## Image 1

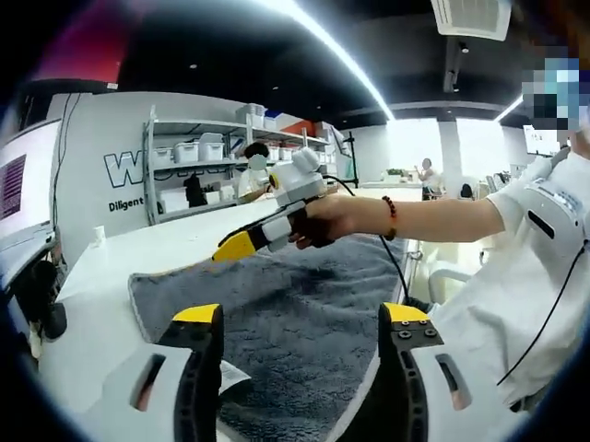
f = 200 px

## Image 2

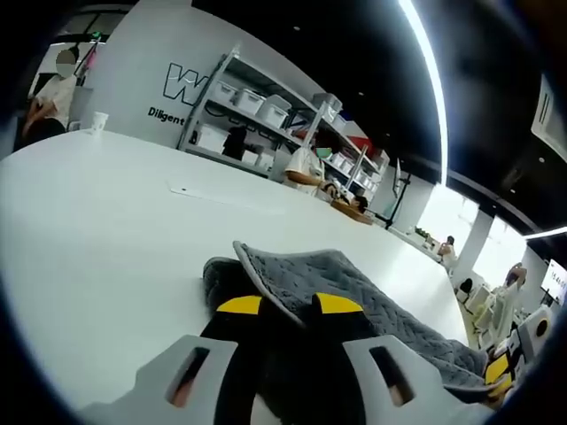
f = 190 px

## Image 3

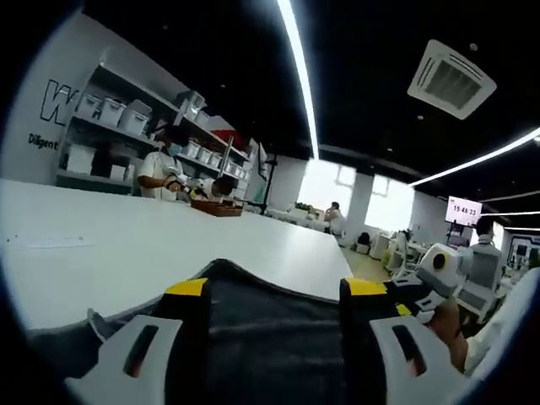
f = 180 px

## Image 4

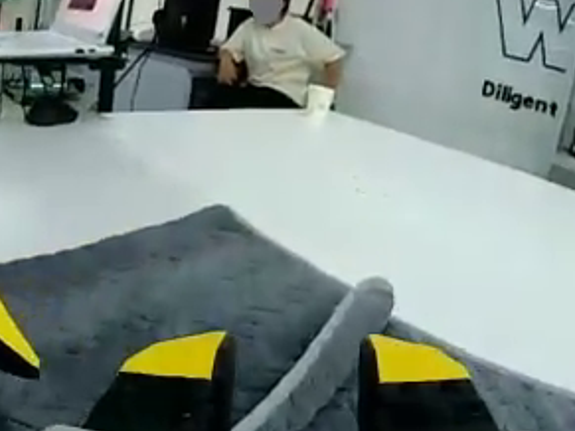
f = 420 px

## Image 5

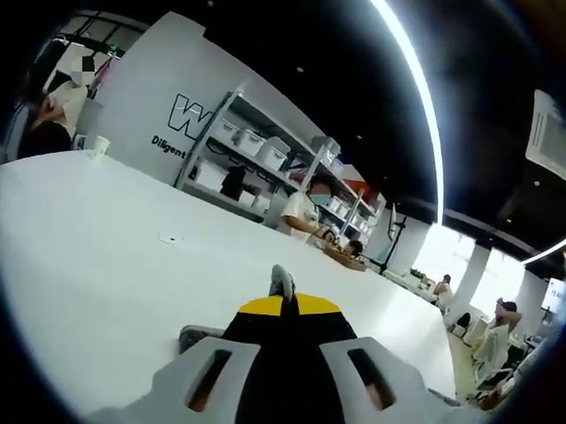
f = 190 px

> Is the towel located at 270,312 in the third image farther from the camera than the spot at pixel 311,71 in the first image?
no
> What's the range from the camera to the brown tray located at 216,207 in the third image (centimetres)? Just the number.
106.1
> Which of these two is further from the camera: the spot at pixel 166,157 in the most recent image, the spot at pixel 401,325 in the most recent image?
spot at pixel 166,157 in the most recent image
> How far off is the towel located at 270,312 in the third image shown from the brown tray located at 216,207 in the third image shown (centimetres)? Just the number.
89.3
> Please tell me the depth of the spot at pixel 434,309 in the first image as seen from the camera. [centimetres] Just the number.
31.4
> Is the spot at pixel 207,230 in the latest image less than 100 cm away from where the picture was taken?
yes
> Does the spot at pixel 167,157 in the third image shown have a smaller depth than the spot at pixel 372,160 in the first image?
yes
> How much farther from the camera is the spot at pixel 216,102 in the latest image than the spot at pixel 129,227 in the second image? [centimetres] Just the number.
193.4
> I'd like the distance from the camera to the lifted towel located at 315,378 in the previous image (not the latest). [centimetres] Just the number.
21.2
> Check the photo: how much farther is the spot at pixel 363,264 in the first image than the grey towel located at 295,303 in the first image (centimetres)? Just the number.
8.0
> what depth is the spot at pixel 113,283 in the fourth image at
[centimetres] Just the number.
27.4
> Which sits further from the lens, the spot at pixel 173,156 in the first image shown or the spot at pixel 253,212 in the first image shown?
spot at pixel 173,156 in the first image shown
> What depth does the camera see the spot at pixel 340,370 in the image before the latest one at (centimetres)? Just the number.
22.9
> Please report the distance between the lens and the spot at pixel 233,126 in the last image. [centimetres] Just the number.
198.9
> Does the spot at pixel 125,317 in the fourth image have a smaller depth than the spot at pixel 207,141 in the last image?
yes
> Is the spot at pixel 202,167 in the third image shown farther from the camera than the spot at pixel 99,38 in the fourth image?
yes
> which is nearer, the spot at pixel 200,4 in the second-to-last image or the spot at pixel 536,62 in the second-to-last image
spot at pixel 536,62 in the second-to-last image
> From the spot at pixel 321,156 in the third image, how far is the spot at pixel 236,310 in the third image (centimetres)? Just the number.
546.5
